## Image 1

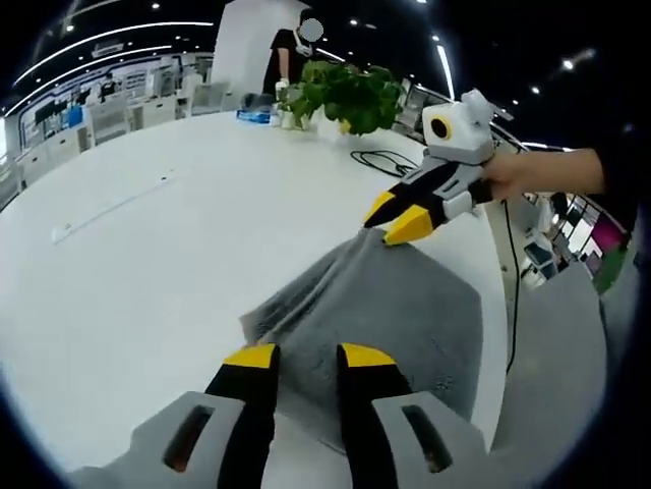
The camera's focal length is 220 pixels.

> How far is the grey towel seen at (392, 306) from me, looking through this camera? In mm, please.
152 mm, roughly.
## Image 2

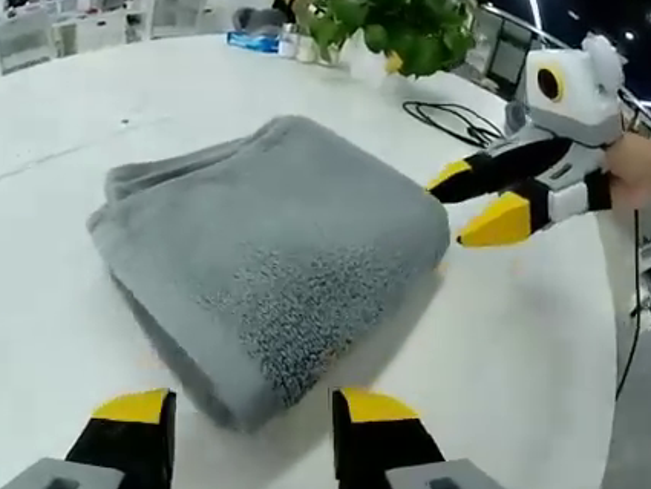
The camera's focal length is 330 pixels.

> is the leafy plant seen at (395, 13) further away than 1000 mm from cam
No.
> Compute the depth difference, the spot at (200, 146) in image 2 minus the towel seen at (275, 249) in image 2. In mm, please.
153 mm, approximately.
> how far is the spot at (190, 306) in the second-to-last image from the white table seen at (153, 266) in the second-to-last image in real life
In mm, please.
~70 mm
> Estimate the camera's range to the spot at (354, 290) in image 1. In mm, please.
It's about 165 mm away.
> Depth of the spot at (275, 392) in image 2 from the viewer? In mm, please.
That's 99 mm.
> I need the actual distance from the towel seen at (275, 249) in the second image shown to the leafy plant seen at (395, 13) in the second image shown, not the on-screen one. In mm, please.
Just about 583 mm.
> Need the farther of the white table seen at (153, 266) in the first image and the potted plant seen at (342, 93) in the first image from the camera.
The farther one is the potted plant.
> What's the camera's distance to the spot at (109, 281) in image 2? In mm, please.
Roughly 161 mm.
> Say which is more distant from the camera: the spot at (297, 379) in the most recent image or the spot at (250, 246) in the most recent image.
The spot at (250, 246) in the most recent image is deeper.
